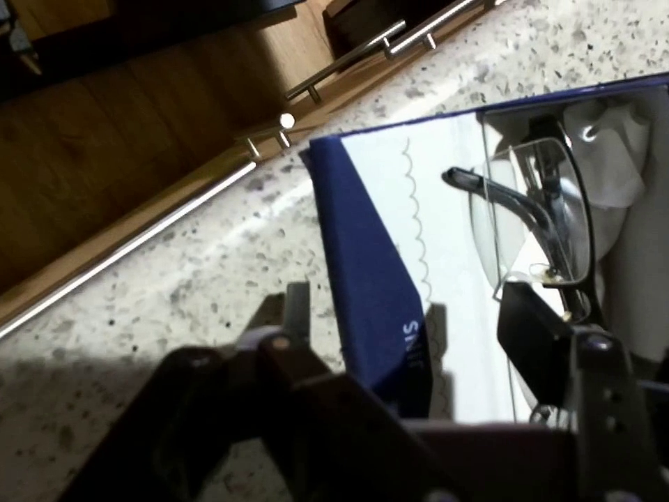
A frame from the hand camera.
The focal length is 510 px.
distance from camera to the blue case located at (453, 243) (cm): 21.0
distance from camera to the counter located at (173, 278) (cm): 17.5
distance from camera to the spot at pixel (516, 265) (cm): 22.2
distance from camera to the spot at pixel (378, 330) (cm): 20.0
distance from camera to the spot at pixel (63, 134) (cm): 104.5
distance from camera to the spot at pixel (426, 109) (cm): 19.8
